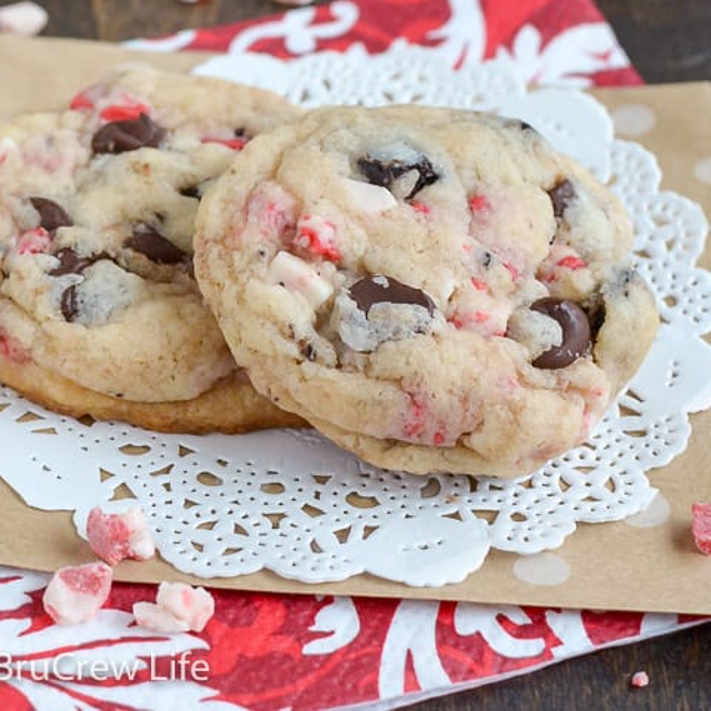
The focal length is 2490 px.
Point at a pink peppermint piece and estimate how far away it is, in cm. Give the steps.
Position in the image: (177, 609)
Edges: (134, 615), (214, 603)
Apparent size = sqrt((214 - 134)^2 + (615 - 603)^2) = 81 px
Actual size: about 1.1 cm
Distance from the camera = focal length * actual size / apparent size = 2490 * 1.1 / 81 = 33.8 cm
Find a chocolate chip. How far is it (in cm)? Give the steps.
Position in the image: (387, 294)
Edges: (350, 289), (433, 302)
Apparent size = sqrt((433 - 350)^2 + (302 - 289)^2) = 84 px
Actual size: about 1.2 cm
Distance from the camera = focal length * actual size / apparent size = 2490 * 1.2 / 84 = 35.6 cm
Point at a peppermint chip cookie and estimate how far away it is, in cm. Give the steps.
Position in the image: (427, 288)
Edges: (200, 208), (640, 359)
Apparent size = sqrt((640 - 200)^2 + (359 - 208)^2) = 465 px
Actual size: about 6.9 cm
Distance from the camera = focal length * actual size / apparent size = 2490 * 6.9 / 465 = 36.9 cm
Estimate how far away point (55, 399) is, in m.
0.374
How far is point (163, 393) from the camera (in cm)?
37.0
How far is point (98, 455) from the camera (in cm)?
37.0
